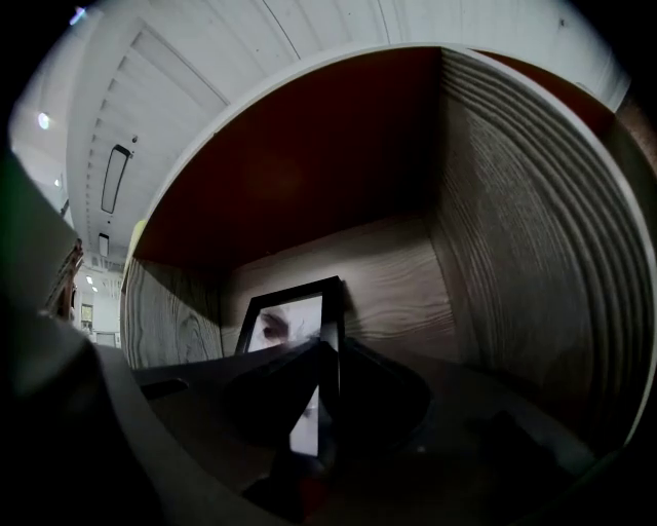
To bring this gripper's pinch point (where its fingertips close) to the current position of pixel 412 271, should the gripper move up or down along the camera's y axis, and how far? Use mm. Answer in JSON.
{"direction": "up", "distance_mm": 45}

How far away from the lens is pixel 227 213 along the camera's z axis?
0.332ft

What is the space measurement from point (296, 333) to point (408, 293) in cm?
10.6

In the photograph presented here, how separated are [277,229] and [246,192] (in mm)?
53

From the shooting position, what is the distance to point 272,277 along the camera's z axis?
0.601ft

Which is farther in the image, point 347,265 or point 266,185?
point 347,265

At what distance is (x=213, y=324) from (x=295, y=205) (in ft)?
0.707

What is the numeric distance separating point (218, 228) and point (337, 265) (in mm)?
117

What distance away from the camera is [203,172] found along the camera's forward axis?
6.4 cm

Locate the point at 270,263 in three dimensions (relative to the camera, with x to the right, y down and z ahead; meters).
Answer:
(-0.078, 0.000, 0.189)

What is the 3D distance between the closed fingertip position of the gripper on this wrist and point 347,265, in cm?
7.3

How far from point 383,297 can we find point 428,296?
40 millimetres

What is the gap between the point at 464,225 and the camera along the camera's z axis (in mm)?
73

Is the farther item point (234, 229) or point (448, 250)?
point (234, 229)

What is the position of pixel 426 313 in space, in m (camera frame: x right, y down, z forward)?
(0.082, 0.044, 0.119)

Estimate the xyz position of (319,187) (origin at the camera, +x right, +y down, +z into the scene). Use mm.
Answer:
(-8, -51, 99)

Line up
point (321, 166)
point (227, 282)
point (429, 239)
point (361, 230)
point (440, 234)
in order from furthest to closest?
point (227, 282) → point (361, 230) → point (429, 239) → point (440, 234) → point (321, 166)

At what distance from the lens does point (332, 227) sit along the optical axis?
0.155 m

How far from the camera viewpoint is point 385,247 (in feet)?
0.474

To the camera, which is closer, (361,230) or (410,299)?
(410,299)

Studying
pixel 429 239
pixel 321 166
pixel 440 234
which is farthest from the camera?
pixel 429 239

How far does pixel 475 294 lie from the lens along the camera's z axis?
0.245ft

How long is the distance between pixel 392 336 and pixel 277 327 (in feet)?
0.349

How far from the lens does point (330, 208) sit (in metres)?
0.123

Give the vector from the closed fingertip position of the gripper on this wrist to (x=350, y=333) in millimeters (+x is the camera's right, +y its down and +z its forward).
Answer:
(24, 13, 31)

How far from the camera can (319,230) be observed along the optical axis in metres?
0.155

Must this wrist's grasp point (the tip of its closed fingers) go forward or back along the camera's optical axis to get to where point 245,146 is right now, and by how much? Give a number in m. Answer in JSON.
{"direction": "back", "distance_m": 0.047}
